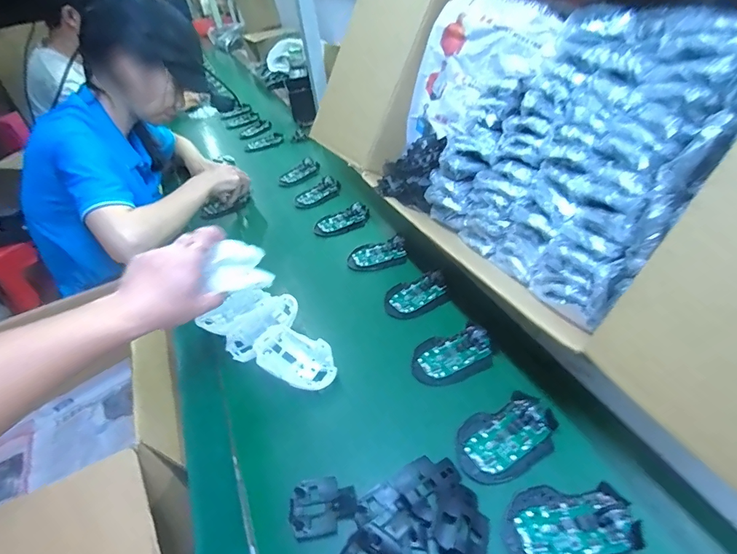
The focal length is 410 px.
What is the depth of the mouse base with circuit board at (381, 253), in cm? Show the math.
Endpoints: (347, 264), (404, 247)
True size ≈ 10.5 cm
Apparent size = √((404 − 347)² + (264 − 247)²) = 59 px
Distance from the camera = focal length × true size / apparent size = 410 × 10.5 / 59 = 73.0 cm
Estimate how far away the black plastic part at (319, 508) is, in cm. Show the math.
Endpoints: (289, 507), (356, 507)
True size ≈ 6.8 cm
Apparent size = 356 − 289 = 67 px
Distance from the camera = focal length × true size / apparent size = 410 × 6.8 / 67 = 41.6 cm
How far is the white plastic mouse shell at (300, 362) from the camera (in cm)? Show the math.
Endpoints: (253, 344), (337, 373)
True size ≈ 11.8 cm
Apparent size = √((337 − 253)² + (373 − 344)²) = 89 px
Distance from the camera = focal length × true size / apparent size = 410 × 11.8 / 89 = 54.4 cm
